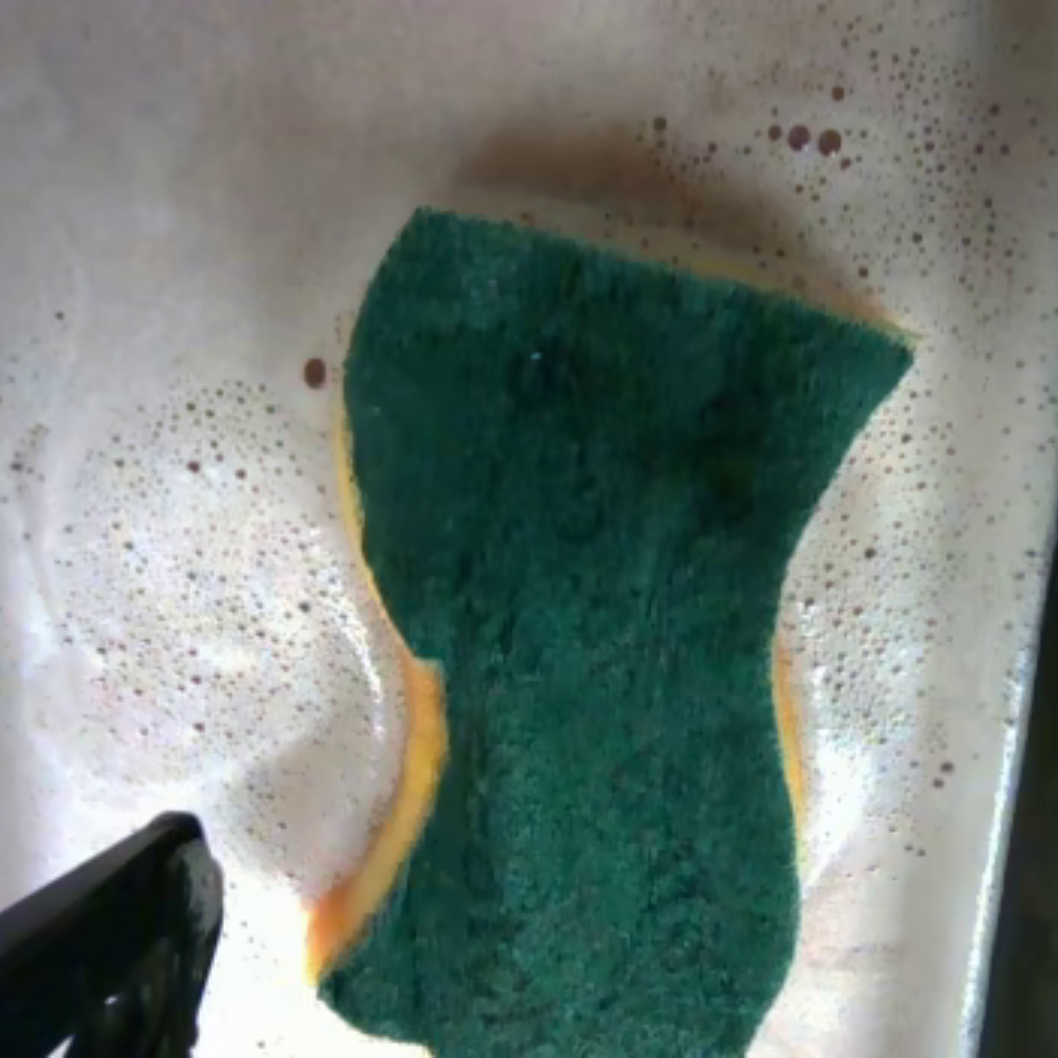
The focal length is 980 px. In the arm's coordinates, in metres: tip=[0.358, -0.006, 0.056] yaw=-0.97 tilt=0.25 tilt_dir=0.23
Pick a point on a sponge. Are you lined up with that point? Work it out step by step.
Sponge: pixel (598, 637)
Spot straight below the gripper: (629, 724)
Error right in the image ≈ -0.004 m
Error up in the image ≈ 0.012 m
Image right, in the arm's axes = (cos(yaw), sin(yaw)) = (cos(-0.97), sin(-0.97)) = (0.565, -0.825)
Image up, in the arm's axes = (-sin(yaw), cos(yaw)) = (0.825, 0.565)
Move = error right · image right + error up · image up = -0.004 · (0.565, -0.825) + 0.012 · (0.825, 0.565) = (0.008, 0.010) m
Target = tip + move = (0.358, -0.006) + (0.008, 0.010) = (0.366, 0.004) m
Distance to move = √(0.008² + 0.010²) = 0.013 m
Lined up (within 0.02 m)? 0.013 < 0.02, so yes
